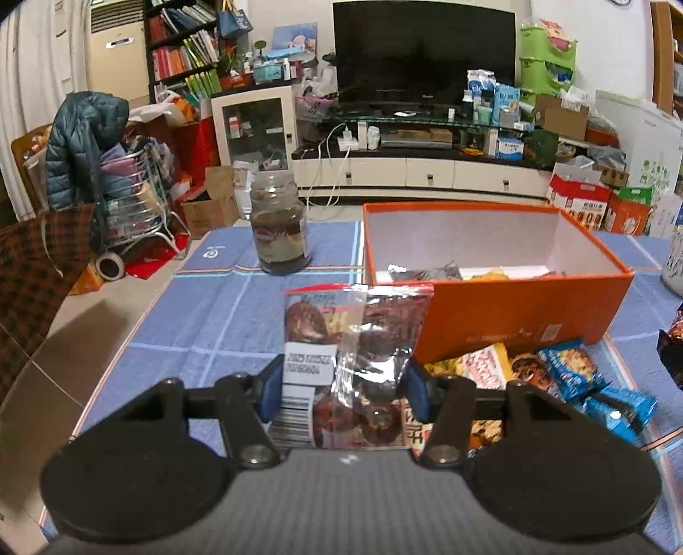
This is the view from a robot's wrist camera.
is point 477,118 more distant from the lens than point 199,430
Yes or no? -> yes
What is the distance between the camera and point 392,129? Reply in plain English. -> The distance from the camera to point 392,129 is 59.6 in.
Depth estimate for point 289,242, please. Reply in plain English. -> Seen from the camera, point 289,242 lies at a depth of 16.5 in.
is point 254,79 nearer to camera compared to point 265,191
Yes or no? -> no
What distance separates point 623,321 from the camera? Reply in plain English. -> From the lens, point 623,321 is about 12.7 in away.
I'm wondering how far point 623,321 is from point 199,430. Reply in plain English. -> The real-world distance between point 199,430 and point 623,321 is approximately 20.9 in.
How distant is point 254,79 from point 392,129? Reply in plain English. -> Between point 392,129 and point 254,79, the distance is 31.4 in.
